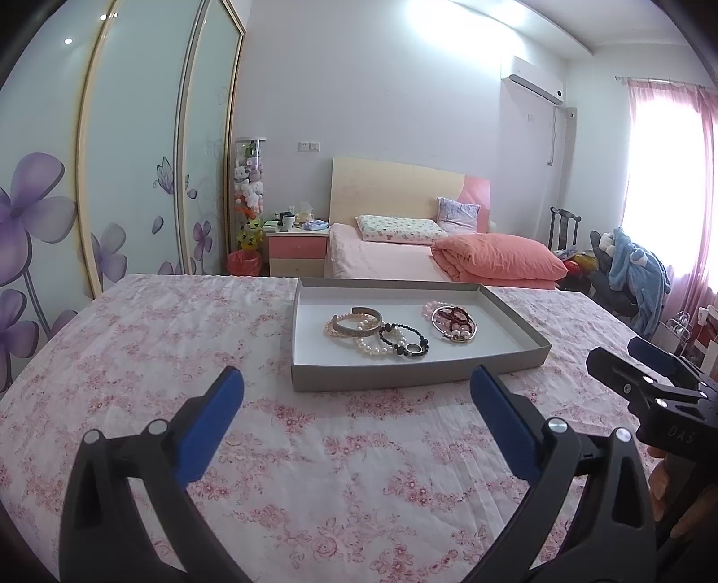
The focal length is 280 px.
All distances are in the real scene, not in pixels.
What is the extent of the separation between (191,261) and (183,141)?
0.733 metres

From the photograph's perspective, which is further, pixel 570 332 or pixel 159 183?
pixel 159 183

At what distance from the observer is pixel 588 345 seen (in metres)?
0.357

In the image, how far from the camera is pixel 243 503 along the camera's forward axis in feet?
0.460

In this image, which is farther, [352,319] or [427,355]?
[352,319]

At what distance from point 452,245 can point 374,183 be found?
1018 millimetres

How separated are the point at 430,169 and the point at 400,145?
0.328 metres

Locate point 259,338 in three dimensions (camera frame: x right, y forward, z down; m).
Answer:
(-0.123, 0.326, 0.057)

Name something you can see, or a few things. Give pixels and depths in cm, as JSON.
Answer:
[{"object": "grey tray", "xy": [417, 375], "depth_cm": 26.5}, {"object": "flowered tabletop", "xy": [157, 350], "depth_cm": 26.9}]

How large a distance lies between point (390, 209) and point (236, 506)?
2.300m

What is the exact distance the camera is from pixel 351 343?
33.5cm

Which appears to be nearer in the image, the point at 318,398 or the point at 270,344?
the point at 318,398

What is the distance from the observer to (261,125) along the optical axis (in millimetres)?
1860

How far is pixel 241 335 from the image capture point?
326 millimetres

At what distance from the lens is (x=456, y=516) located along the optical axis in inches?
5.60

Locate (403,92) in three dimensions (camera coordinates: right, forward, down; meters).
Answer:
(0.388, 1.890, -1.720)

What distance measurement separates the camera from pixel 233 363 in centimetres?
27.8

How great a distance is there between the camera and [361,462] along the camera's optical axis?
0.190 m
